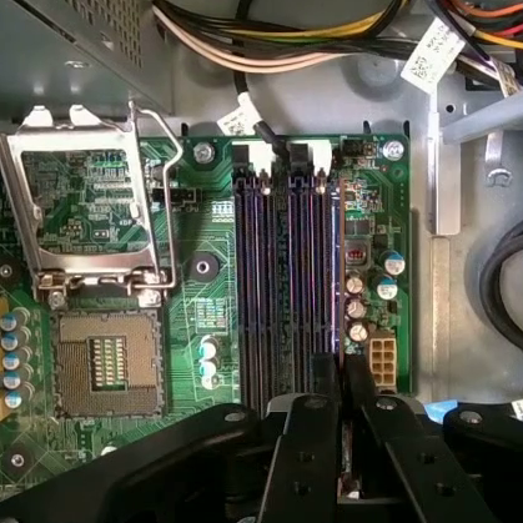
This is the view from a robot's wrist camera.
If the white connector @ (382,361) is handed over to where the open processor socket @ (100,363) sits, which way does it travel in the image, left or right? left
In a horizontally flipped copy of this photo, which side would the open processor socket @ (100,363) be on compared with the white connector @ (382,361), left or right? right
